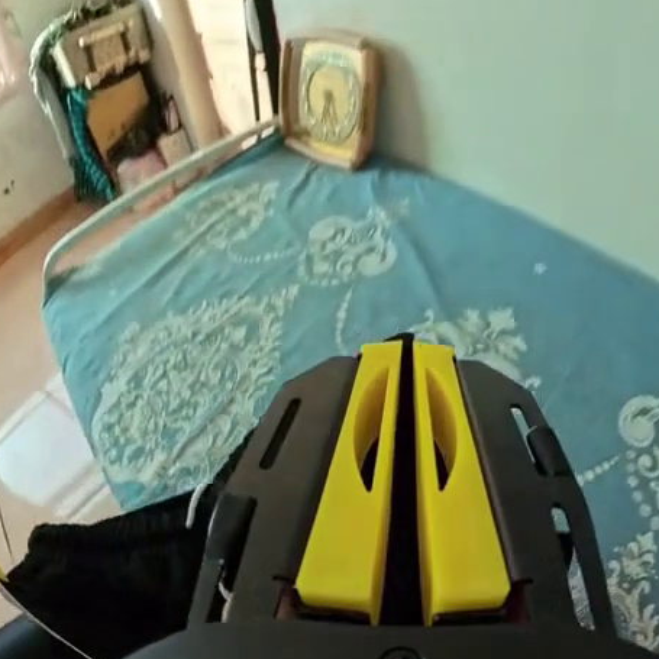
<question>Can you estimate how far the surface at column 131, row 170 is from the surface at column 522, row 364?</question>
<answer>roughly 215 cm</answer>
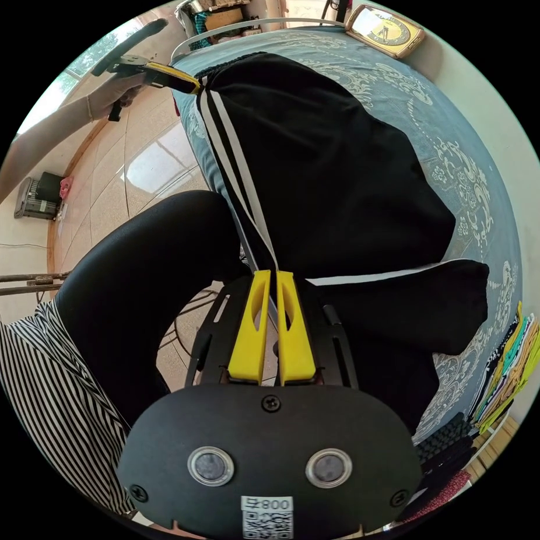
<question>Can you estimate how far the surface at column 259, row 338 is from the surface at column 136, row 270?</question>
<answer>roughly 16 cm</answer>
